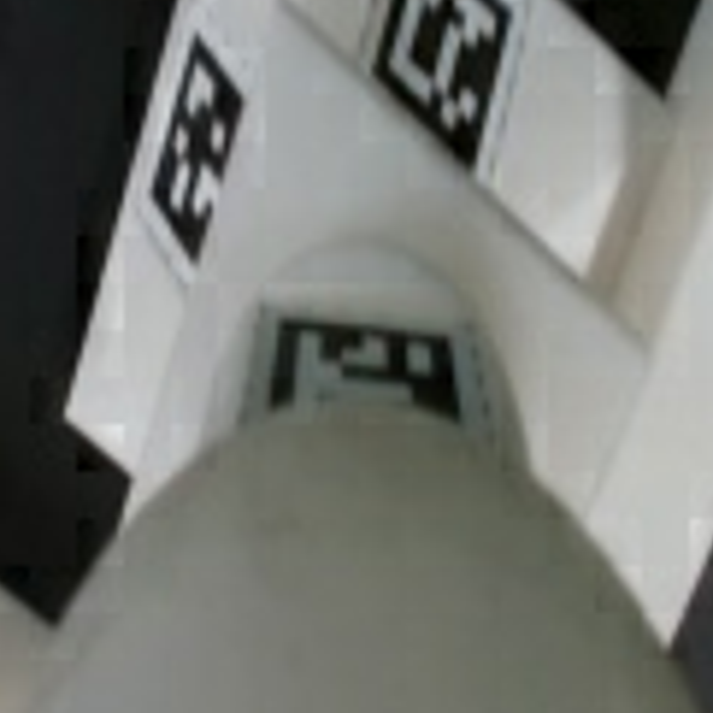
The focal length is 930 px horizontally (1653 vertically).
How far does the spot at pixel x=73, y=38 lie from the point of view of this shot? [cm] I'd estimate 17.8 cm.
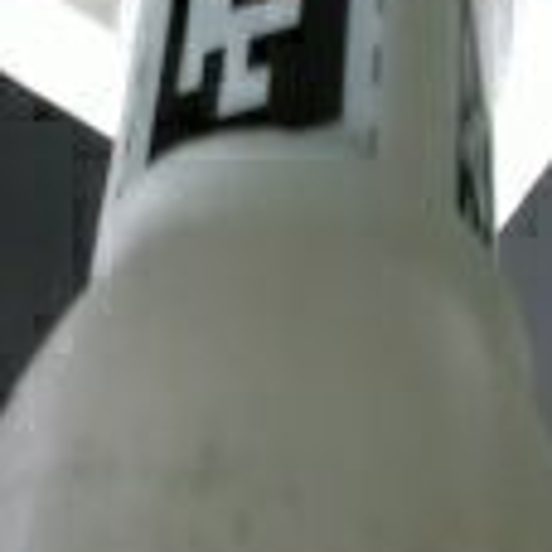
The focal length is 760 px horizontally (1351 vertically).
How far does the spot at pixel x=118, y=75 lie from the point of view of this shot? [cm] I'd estimate 17.4 cm.
